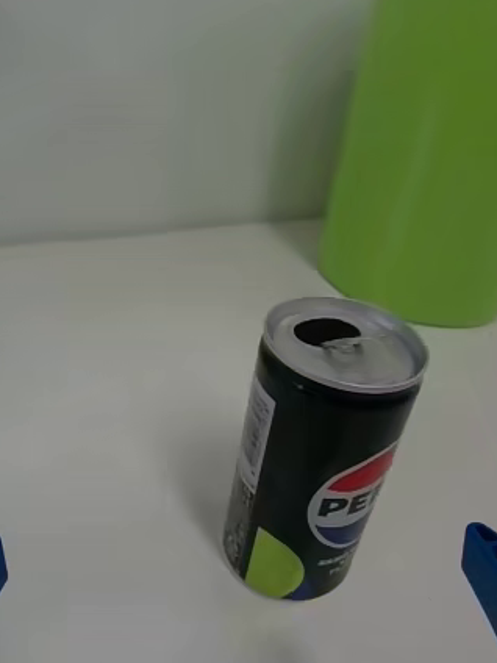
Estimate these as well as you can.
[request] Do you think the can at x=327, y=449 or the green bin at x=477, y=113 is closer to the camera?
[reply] The can
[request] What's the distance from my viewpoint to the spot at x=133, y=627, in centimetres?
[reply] 21 centimetres
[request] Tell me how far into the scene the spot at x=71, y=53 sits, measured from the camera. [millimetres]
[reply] 394 millimetres
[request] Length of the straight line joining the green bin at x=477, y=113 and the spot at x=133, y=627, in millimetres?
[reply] 320 millimetres
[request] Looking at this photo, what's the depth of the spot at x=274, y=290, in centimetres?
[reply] 43 centimetres
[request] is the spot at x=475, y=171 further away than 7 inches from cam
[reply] Yes
